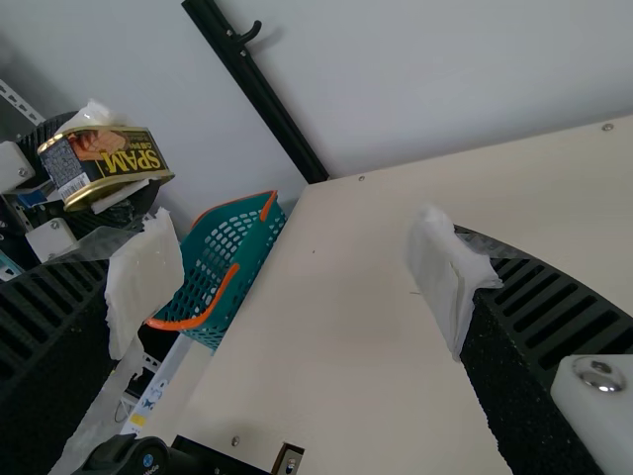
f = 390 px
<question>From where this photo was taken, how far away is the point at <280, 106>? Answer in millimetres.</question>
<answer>864</answer>
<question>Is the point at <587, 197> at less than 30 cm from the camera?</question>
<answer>no</answer>
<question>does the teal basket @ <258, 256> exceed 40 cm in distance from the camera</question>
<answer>yes</answer>
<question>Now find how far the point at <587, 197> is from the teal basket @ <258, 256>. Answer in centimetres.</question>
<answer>59.8</answer>
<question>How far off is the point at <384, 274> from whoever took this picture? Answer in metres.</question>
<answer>0.634</answer>
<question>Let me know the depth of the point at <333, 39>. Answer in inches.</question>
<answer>28.3</answer>
